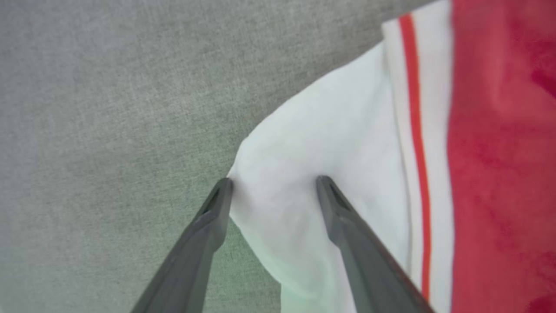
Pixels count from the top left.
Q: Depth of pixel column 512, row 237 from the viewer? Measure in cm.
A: 8.6 cm
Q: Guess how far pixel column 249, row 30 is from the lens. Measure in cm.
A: 9.6 cm
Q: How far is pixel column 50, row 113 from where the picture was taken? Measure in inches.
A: 4.7 in
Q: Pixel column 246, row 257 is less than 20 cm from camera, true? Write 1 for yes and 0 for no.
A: 1
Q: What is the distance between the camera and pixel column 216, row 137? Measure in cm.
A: 10.5 cm
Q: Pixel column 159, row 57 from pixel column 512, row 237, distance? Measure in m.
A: 0.184 m
